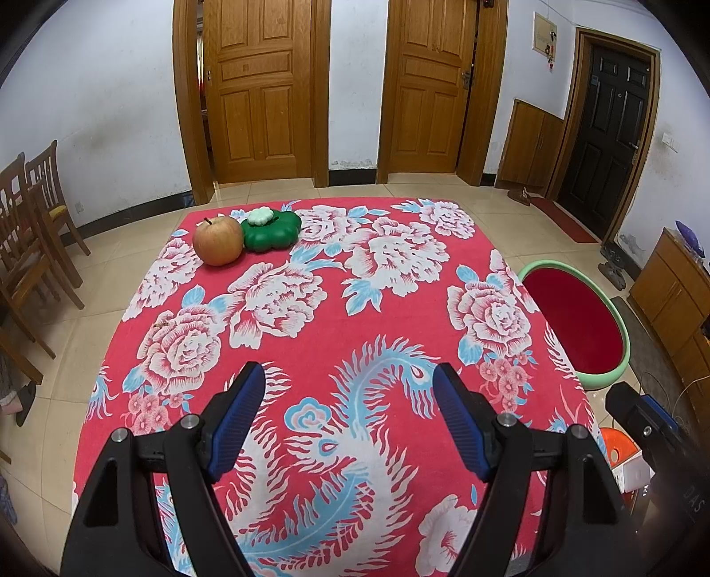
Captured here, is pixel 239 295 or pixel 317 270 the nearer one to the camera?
pixel 239 295

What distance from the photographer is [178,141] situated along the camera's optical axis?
131.8 centimetres

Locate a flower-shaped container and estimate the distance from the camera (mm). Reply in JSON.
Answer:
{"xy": [272, 231], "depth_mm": 364}

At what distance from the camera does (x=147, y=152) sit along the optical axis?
127.3cm

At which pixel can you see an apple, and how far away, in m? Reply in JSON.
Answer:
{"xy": [219, 242], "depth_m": 0.310}

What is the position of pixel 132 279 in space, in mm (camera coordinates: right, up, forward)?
(-1187, 77, 1128)

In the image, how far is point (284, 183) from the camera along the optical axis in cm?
190.2

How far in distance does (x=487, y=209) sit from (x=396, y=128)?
936 mm

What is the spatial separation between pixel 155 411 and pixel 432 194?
6.691 feet

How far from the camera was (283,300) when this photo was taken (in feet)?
0.989

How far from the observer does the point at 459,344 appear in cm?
26.5

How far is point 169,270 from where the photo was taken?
0.338 metres

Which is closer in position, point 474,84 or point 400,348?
point 400,348

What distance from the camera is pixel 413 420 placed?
0.677 feet

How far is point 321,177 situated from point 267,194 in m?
0.398

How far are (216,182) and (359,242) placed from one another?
2072 millimetres

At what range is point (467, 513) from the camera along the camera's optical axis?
0.145 m

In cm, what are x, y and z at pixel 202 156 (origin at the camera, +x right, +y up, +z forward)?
(-106.3, 97.7, 155.4)

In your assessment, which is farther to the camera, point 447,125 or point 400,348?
point 447,125
